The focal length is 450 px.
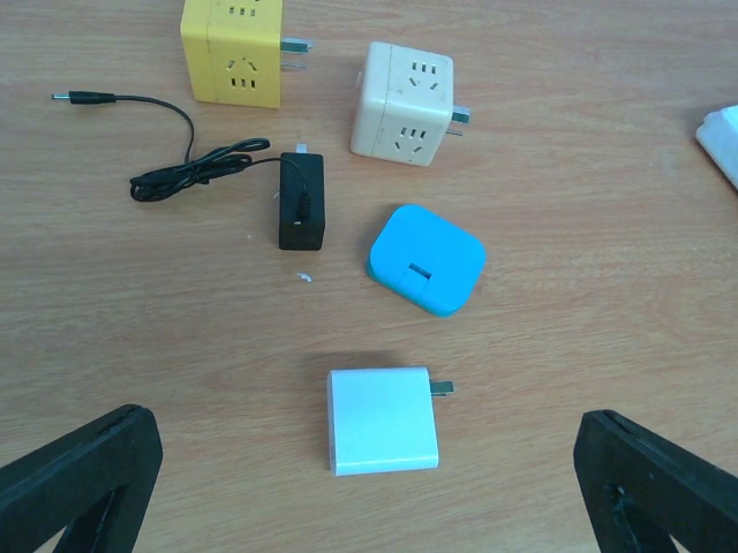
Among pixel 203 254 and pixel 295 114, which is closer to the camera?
pixel 203 254

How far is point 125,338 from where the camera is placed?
24.1cm

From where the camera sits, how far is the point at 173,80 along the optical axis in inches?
12.56

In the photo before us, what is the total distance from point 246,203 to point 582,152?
26.4 centimetres

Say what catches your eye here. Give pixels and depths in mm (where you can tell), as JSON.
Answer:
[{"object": "beige cube socket", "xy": [403, 88], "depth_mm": 274}, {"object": "blue adapter", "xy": [426, 258], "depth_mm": 274}, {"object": "white plug adapter", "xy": [381, 421], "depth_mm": 218}, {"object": "yellow cube socket", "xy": [233, 46], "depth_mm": 271}, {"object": "thin cable", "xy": [302, 203]}]

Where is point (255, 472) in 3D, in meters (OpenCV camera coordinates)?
(-0.055, 0.100, 0.225)

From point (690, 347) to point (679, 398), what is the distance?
0.039m

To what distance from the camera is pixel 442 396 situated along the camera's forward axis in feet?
0.843

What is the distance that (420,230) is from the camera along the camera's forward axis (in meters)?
0.281

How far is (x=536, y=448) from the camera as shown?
9.98 inches

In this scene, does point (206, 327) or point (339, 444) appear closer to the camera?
point (339, 444)

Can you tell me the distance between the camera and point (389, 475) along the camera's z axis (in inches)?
9.24

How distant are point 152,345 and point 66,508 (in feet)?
0.615

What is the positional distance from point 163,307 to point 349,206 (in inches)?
5.11

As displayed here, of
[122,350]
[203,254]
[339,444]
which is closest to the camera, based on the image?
[339,444]

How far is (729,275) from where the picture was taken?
330mm

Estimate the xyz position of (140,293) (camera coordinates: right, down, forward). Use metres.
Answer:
(-0.126, 0.011, 0.252)

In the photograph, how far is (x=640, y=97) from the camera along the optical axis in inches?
15.72
